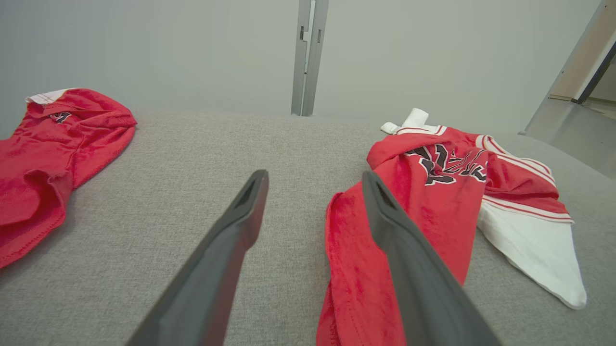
greater camera distance (the jersey at (433, 192), the point at (313, 270))	the jersey at (433, 192)
greater camera distance (the point at (504, 117), the point at (342, 189))	the point at (504, 117)
greater camera distance (the point at (301, 64), the point at (314, 155))	the point at (301, 64)
greater camera distance (the point at (185, 160), the point at (558, 317))	the point at (185, 160)
dist the point at (314, 155) to the jersey at (433, 192)	16 centimetres
the point at (185, 160) / the point at (313, 270) distance	21 centimetres
